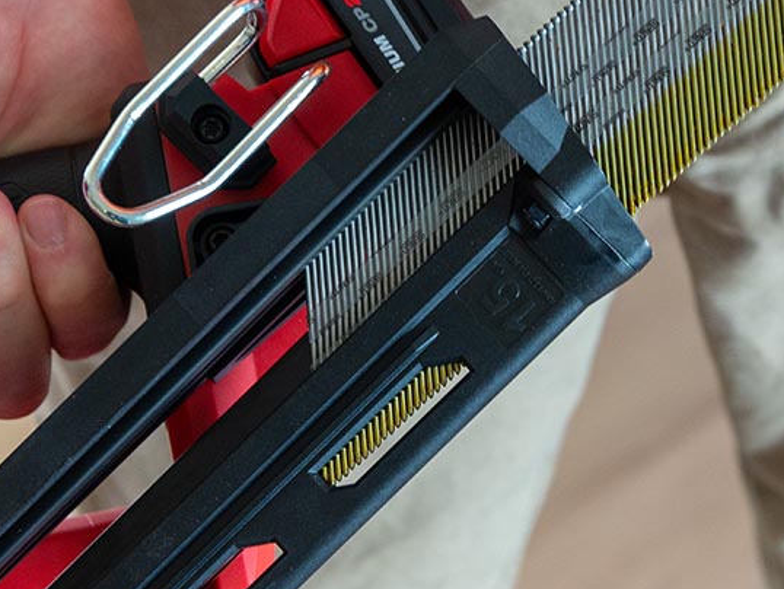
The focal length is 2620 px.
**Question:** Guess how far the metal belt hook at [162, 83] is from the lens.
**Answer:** 512 mm.

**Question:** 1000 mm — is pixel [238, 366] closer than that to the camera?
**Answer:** Yes.

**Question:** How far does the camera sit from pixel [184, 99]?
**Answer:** 523 mm.

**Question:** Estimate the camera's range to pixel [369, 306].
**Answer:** 499 mm.

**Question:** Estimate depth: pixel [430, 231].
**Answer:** 500 mm.

